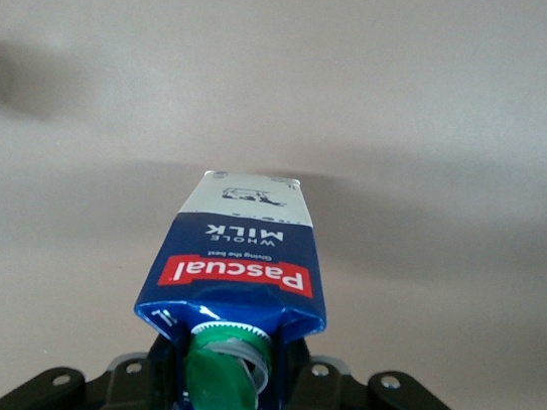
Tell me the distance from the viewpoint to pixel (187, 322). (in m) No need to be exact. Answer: I'd say 0.14m.
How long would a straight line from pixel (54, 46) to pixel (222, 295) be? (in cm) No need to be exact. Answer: About 42cm apart.
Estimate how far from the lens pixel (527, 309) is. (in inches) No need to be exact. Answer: Pixel (527, 309) sits about 20in away.
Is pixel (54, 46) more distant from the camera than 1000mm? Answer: nope
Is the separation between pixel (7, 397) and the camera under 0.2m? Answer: yep
